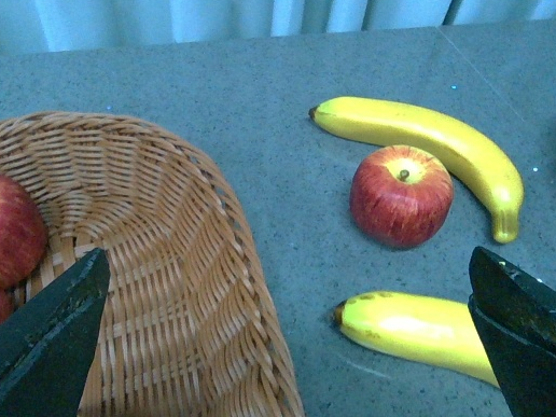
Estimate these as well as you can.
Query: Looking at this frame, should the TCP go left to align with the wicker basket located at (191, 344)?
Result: yes
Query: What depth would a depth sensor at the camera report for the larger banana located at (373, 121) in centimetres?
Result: approximately 37.5 cm
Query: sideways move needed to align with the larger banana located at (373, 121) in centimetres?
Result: right by 10.6 cm
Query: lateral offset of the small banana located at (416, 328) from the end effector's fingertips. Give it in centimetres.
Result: right by 9.1 cm
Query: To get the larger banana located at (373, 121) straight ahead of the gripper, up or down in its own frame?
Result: down
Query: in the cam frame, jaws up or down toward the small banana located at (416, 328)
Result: down
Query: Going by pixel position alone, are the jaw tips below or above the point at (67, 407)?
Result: above
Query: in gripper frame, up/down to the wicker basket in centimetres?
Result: down by 15.0 cm
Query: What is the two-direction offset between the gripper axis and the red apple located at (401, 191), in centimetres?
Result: right by 9.5 cm, down by 8.5 cm
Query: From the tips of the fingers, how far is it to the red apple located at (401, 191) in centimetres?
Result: approximately 20.2 cm
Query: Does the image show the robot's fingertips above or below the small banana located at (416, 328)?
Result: above
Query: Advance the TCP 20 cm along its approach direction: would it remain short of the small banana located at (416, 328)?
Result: no
